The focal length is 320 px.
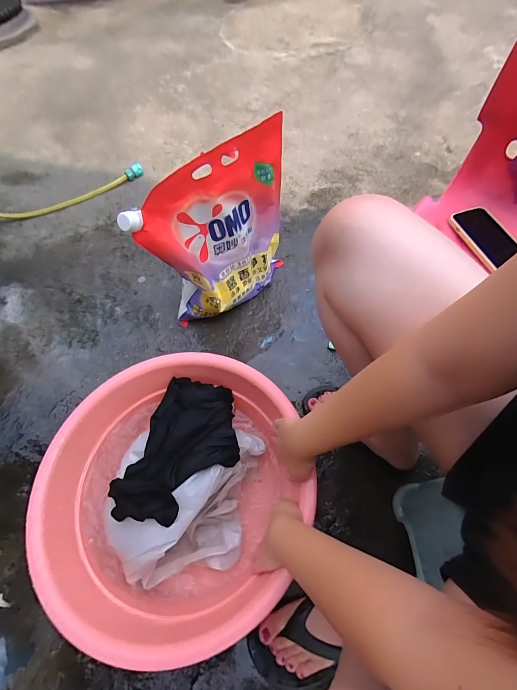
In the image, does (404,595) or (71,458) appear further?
(71,458)

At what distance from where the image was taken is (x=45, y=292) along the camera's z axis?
32.51 inches

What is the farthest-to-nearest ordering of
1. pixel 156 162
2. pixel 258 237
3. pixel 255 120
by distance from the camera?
pixel 255 120
pixel 156 162
pixel 258 237

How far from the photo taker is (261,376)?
0.596m

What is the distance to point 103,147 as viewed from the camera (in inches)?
42.44

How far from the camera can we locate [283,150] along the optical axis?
1.066 meters

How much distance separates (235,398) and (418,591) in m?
0.438

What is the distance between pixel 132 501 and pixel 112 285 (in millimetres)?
569

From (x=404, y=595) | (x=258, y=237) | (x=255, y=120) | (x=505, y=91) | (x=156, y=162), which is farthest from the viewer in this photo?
(x=255, y=120)

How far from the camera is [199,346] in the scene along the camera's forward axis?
2.618 ft

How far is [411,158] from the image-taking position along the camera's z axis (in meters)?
1.048

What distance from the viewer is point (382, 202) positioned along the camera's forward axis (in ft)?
1.281

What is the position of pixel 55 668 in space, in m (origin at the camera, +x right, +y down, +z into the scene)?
(-0.332, 0.528, 0.526)

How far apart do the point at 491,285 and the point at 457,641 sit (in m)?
0.246

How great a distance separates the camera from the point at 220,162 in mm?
549

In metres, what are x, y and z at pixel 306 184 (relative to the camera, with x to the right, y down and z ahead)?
(0.150, -0.497, 0.999)

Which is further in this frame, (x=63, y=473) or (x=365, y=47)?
(x=365, y=47)

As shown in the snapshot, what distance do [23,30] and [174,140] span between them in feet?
3.238

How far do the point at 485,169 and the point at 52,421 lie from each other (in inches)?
39.80

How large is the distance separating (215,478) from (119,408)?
23.3 centimetres

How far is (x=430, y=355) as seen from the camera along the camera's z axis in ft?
0.947

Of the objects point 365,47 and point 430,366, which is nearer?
point 430,366

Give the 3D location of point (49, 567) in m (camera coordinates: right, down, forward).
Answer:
(-0.304, 0.323, 0.468)
